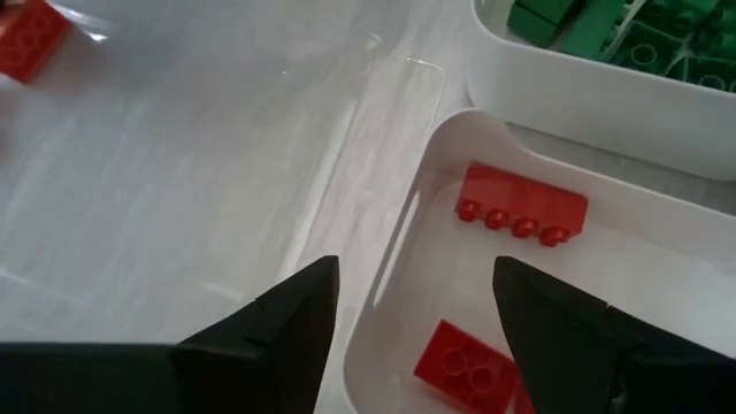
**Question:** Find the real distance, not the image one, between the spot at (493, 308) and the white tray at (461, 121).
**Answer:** roughly 11.5 cm

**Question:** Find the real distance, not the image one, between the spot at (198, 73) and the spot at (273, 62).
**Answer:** roughly 6.0 cm

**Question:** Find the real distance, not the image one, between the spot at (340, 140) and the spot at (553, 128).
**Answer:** roughly 13.8 cm

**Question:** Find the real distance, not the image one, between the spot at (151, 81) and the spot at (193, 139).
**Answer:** roughly 6.7 cm

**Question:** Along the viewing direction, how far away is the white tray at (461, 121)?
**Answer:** About 17.1 cm from the camera.

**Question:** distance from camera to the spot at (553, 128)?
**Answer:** Its depth is about 23.1 cm.

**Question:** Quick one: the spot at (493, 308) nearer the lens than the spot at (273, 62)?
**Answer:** yes

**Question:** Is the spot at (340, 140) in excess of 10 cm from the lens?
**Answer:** yes

